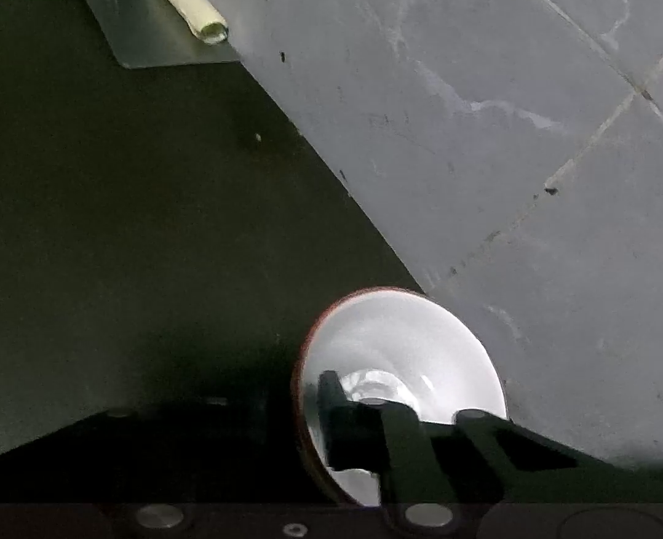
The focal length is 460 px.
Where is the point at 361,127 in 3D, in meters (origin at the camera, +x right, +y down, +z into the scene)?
(0.017, -0.074, 0.233)

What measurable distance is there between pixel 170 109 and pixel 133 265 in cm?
10.3

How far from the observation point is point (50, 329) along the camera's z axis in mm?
150

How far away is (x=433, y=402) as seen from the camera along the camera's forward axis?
18.4 centimetres

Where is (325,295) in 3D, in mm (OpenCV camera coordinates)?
(-3, 12, 211)

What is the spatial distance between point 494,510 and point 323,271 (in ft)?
0.54

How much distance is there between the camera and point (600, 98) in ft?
0.46

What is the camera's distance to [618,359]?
16.9 centimetres

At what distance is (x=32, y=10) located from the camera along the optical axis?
23.6 centimetres

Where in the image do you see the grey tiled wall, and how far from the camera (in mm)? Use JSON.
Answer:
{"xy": [504, 94], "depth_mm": 170}

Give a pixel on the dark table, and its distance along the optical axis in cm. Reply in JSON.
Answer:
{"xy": [13, 217], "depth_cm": 16.5}

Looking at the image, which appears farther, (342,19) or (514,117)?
(342,19)

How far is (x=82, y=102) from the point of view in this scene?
0.21m

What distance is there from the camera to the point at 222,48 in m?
0.28

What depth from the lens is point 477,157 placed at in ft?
0.63

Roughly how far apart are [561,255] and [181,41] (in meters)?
0.26

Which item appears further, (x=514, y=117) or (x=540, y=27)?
(x=514, y=117)

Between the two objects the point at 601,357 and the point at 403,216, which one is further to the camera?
the point at 403,216

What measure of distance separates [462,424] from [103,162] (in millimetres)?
194
